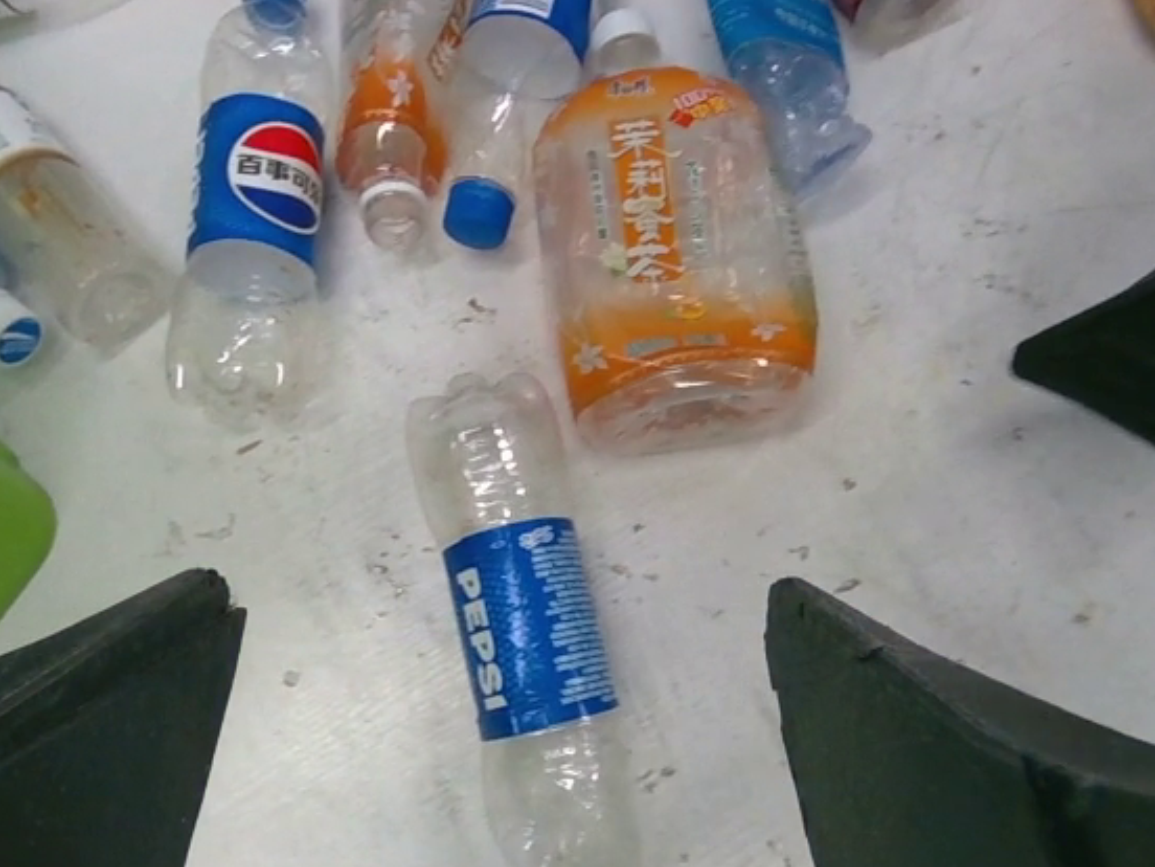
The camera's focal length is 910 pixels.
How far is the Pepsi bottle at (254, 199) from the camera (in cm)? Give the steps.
Real span ≈ 5.5 cm
Endpoints: (195, 192), (321, 208)
Span in pixels = √((321 - 195)² + (208 - 192)²) = 127 px
Depth = focal length · real span / span in pixels = 910 · 5.5 / 127 = 39.4 cm
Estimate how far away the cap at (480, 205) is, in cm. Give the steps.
Real span ≈ 2.9 cm
Endpoints: (471, 245), (487, 180)
Span in pixels = √((487 - 471)² + (245 - 180)²) = 67 px
Depth = focal length · real span / span in pixels = 910 · 2.9 / 67 = 39.4 cm
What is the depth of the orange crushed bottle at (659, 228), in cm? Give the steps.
Real span ≈ 10.0 cm
Endpoints: (545, 253), (788, 201)
Span in pixels = √((788 - 545)² + (253 - 201)²) = 249 px
Depth = focal length · real span / span in pixels = 910 · 10.0 / 249 = 36.5 cm
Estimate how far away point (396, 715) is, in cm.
39.1
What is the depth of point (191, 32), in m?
0.479
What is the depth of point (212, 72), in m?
0.414
